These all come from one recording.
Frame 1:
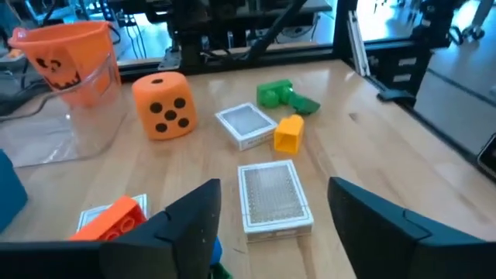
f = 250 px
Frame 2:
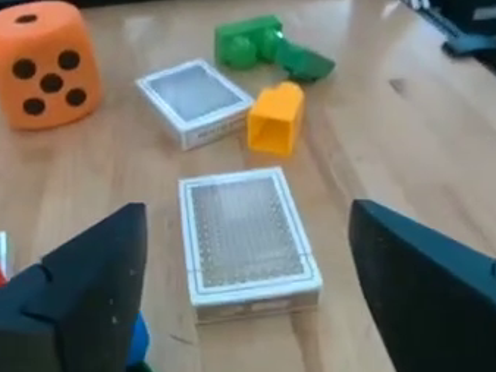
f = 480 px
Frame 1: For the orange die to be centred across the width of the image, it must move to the right.
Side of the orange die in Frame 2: left.
